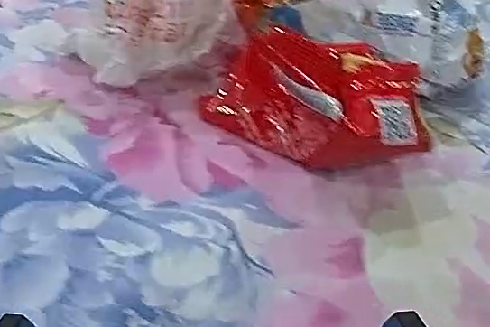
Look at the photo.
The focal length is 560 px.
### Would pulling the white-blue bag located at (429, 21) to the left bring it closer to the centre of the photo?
yes

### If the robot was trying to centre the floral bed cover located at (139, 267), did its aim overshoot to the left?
no

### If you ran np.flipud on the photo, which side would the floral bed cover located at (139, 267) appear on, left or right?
left

